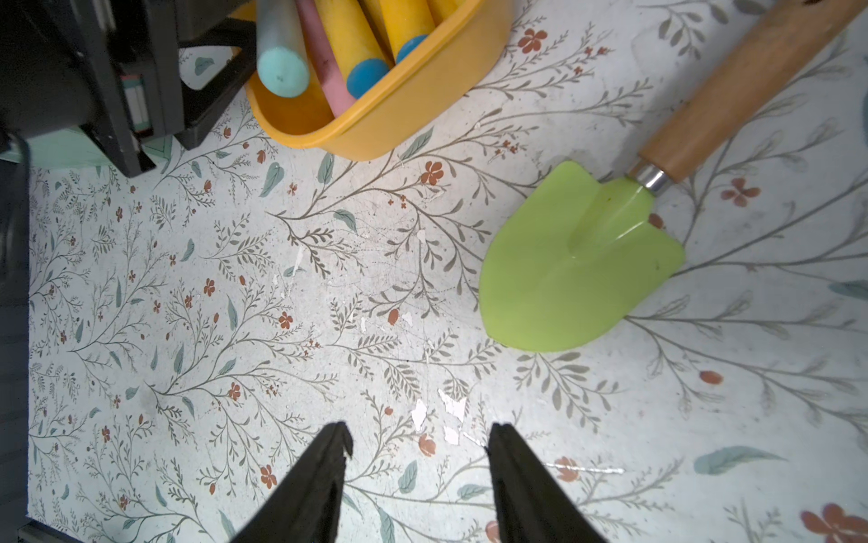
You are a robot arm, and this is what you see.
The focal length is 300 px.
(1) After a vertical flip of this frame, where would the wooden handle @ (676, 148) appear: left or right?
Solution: right
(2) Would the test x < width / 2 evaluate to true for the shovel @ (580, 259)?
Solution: no
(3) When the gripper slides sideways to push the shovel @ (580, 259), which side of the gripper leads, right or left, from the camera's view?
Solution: right
